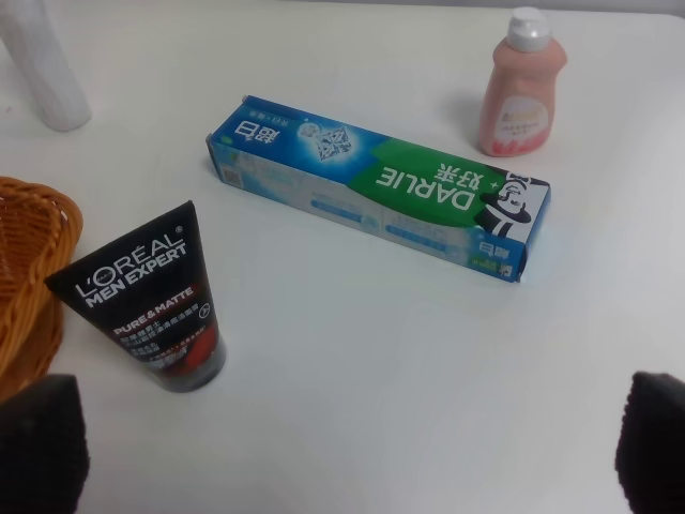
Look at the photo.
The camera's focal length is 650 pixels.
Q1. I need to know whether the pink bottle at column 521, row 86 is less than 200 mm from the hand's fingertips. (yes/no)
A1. no

